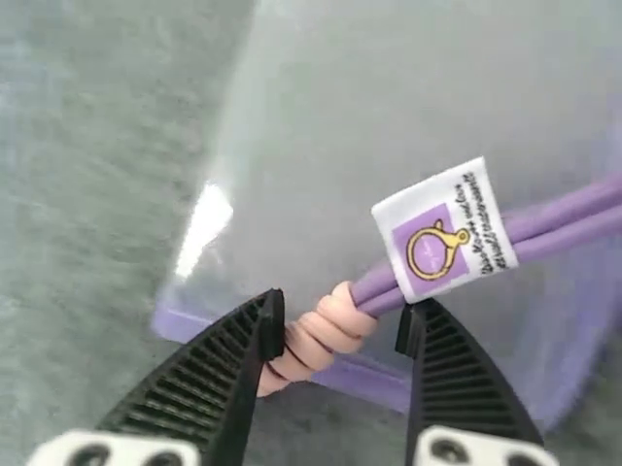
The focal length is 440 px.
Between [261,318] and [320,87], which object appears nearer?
[261,318]

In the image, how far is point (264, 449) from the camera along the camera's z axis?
148 mm

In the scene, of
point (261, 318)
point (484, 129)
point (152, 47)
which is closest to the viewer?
point (261, 318)

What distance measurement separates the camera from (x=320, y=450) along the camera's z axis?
0.14 m

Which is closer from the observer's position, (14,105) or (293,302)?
(293,302)

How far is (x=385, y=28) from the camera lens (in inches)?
5.91

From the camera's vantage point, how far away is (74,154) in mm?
168

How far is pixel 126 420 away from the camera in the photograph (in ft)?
0.26

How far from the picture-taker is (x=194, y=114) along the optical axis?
16.0 centimetres

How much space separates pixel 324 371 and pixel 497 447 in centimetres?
7.8

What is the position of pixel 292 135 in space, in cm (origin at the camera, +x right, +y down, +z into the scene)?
(-1.0, -3.4, 15.3)

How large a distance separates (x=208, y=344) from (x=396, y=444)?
0.07m

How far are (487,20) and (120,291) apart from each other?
15.8 centimetres

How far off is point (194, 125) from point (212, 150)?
0.46 inches

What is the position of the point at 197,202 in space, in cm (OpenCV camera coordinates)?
(-4.4, -1.1, 15.7)

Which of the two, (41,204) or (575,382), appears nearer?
(575,382)

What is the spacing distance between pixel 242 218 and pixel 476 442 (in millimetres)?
105

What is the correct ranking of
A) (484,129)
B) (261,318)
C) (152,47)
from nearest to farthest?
1. (261,318)
2. (484,129)
3. (152,47)

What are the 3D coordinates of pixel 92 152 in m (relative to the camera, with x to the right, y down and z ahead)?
(-0.086, -0.031, 0.166)

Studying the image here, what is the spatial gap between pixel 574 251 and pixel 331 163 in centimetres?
8.1

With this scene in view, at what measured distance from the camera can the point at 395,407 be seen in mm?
141

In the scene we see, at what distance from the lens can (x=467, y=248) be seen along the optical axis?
0.11 m

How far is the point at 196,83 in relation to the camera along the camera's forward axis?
0.16m
